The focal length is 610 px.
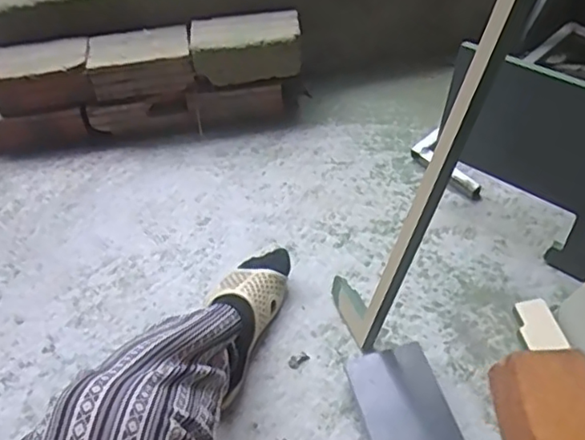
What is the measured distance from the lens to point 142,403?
36.8 cm

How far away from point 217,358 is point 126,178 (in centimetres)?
51.6

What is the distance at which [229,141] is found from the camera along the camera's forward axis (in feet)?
3.559

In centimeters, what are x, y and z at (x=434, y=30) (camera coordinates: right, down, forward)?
(26.7, -35.7, 113.8)

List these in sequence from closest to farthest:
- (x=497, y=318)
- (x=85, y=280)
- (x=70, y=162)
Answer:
(x=497, y=318) < (x=85, y=280) < (x=70, y=162)

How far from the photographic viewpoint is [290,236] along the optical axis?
3.034 ft

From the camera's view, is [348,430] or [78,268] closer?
[348,430]

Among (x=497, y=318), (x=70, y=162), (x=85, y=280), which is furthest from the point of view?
(x=70, y=162)

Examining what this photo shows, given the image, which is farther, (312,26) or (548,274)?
(312,26)

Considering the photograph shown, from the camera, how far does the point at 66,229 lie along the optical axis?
971 mm

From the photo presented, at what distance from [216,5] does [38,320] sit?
0.602m

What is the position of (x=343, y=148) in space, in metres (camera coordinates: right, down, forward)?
(0.088, -0.123, 1.046)

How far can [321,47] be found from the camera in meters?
1.134

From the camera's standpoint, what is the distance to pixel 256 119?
3.595 ft

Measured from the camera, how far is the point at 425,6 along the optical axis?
1117 mm

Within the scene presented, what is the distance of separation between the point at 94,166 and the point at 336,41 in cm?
49.5

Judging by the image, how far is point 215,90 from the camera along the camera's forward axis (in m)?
1.058

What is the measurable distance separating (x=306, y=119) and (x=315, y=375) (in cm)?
52.0

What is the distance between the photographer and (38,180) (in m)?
1.046

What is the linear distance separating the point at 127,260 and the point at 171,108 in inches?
12.38

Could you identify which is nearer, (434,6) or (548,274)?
(548,274)

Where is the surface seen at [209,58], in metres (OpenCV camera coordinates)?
(-0.141, -0.274, 1.033)

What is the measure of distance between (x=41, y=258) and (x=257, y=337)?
0.393 metres
